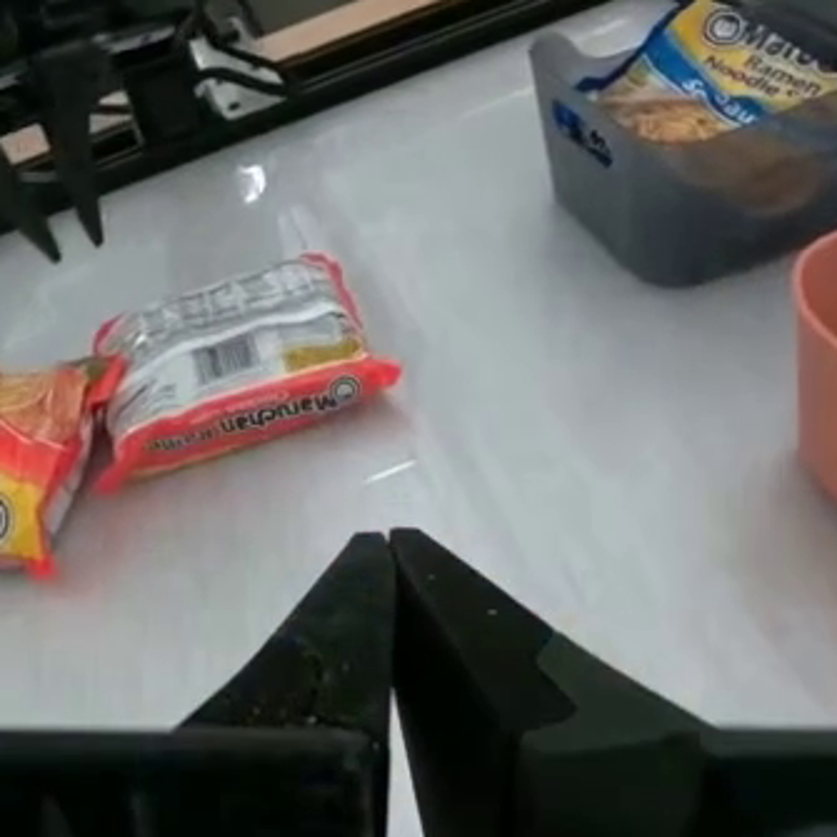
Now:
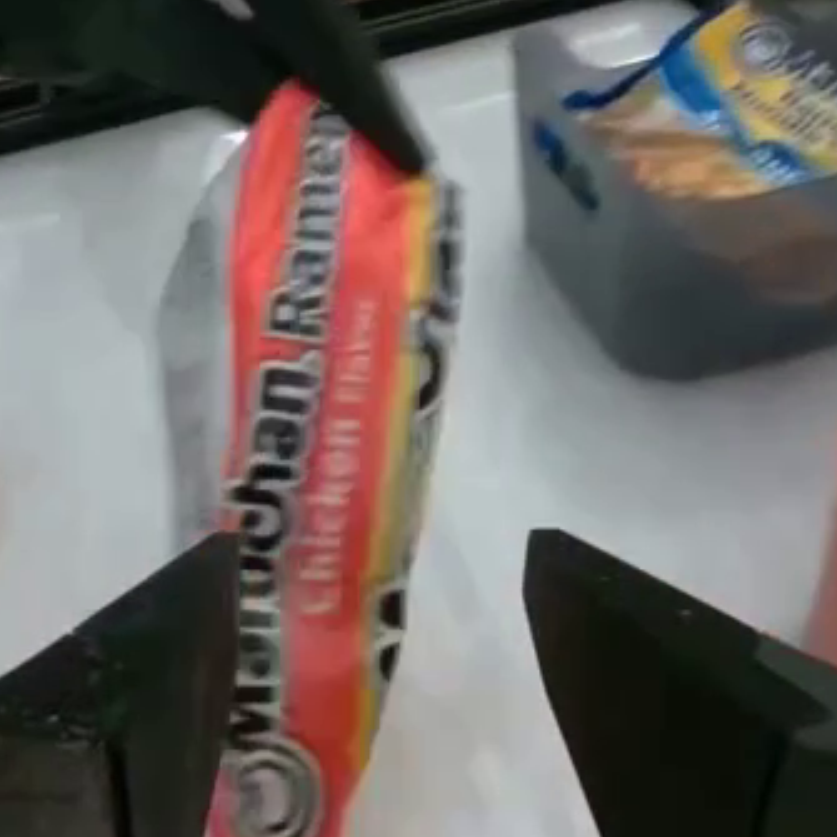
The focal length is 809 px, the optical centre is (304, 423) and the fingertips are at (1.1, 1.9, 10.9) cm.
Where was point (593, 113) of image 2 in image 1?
[599, 93]
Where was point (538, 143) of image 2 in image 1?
[558, 121]
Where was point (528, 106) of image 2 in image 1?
[546, 94]
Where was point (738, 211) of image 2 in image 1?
[718, 149]
